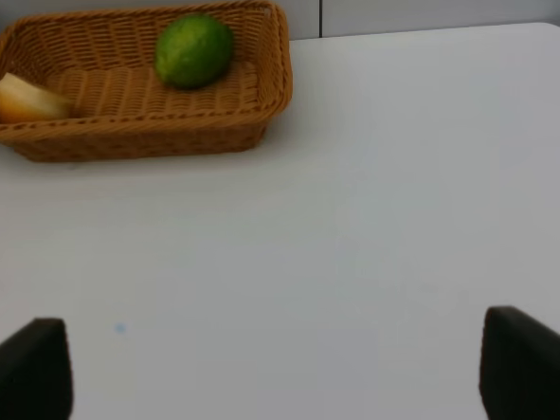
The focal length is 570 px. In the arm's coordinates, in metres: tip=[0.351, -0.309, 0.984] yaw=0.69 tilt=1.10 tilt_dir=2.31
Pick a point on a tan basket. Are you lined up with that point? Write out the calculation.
Tan basket: pixel (133, 136)
Spot straight below the gripper: below the image
Error right in the image ≈ -0.136 m
Error up in the image ≈ 0.317 m
Image right, in the arm's axes = (cos(yaw), sin(yaw)) = (cos(0.69), sin(0.69)) = (0.771, 0.637)
Image up, in the arm's axes = (-sin(yaw), cos(yaw)) = (-0.637, 0.771)
Move = error right × image right + error up × image up = -0.136 × (0.771, 0.637) + 0.317 × (-0.637, 0.771) = (-0.307, 0.158) m
Target = tip + move = (0.351, -0.309) + (-0.307, 0.158) = (0.044, -0.151) m
Distance to move = √((-0.307)² + 0.158²) = 0.345 m
Lined up (within 0.02 m)? 0.345 ≥ 0.02, so no
